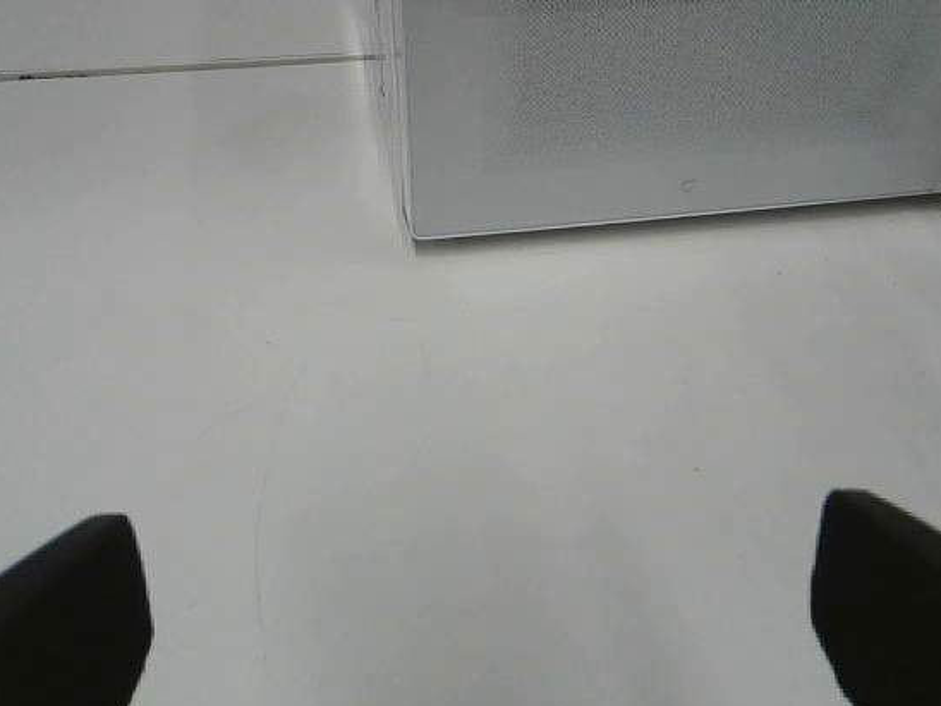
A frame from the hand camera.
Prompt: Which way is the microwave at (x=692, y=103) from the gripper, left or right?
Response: right

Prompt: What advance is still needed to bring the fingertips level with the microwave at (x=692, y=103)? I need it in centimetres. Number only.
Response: 40

